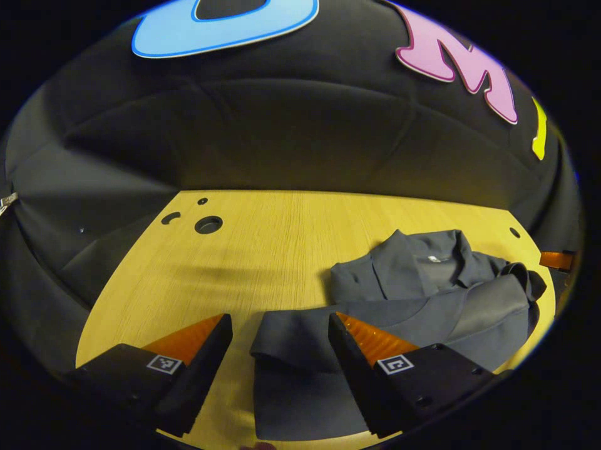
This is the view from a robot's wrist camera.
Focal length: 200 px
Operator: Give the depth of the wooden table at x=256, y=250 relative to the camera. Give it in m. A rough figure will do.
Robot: 0.29 m
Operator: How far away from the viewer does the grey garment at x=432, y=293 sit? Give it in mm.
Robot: 227 mm
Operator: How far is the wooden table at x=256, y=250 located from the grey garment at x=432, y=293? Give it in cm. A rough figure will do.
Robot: 27 cm
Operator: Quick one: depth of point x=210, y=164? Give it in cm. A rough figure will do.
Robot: 34 cm
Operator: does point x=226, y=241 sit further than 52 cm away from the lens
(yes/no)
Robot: no
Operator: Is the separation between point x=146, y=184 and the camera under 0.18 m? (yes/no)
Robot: no
